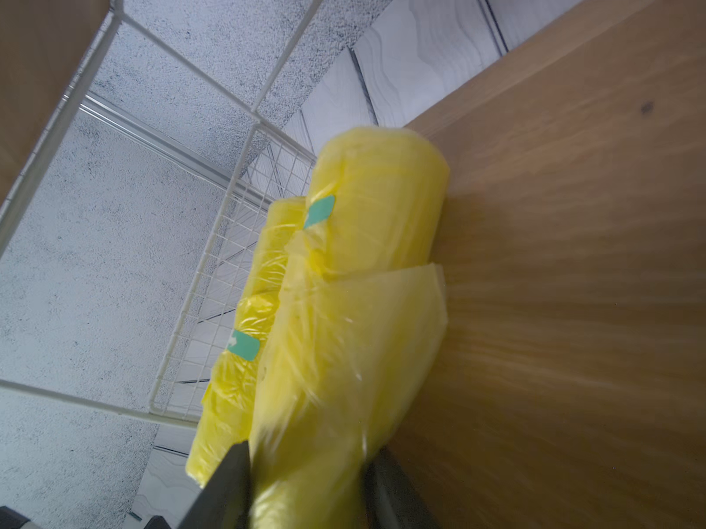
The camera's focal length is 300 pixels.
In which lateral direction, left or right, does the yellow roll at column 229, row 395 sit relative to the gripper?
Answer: Compared with the jaws, the yellow roll at column 229, row 395 is off to the left.
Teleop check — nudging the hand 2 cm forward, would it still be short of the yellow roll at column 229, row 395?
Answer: yes
